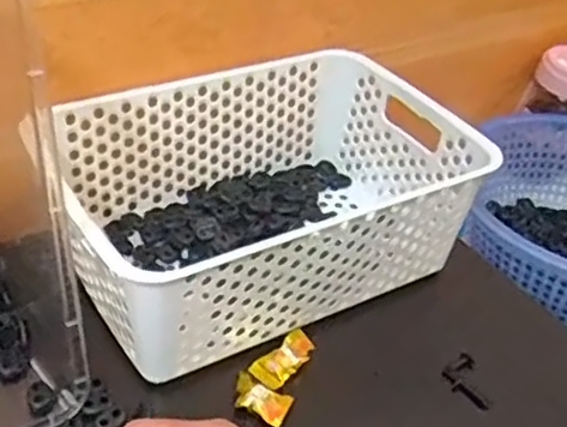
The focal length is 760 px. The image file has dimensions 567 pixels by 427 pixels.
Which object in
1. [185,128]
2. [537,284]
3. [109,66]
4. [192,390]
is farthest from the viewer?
[537,284]

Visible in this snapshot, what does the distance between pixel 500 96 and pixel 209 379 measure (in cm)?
61.0

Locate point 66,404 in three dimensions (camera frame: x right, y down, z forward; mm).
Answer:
(-136, 120, 475)

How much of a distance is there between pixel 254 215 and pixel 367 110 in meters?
0.143

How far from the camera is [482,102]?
976 mm

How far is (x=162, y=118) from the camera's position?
61.0 centimetres

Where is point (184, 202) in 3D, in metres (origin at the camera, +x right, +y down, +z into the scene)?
(-0.086, -0.010, 0.655)

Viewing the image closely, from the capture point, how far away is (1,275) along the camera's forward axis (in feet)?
1.725

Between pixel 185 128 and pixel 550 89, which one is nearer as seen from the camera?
pixel 185 128

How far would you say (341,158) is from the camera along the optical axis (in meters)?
0.720

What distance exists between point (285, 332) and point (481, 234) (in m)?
0.255

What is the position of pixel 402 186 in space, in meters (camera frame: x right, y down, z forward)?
(0.102, -0.023, 0.659)

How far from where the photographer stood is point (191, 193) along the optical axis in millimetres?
654

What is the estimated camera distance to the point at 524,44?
909 millimetres

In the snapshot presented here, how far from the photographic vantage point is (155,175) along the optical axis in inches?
24.97

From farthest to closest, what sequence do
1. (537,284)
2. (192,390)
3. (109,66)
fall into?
(537,284), (109,66), (192,390)

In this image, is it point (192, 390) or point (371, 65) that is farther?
point (371, 65)

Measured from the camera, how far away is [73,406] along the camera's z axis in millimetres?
477

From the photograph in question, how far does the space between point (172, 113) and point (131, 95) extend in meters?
0.039

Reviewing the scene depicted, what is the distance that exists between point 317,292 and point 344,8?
28.5 centimetres

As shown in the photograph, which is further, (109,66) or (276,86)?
(276,86)

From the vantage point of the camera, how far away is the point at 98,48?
55.1cm

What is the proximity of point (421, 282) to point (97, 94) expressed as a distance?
29.4cm
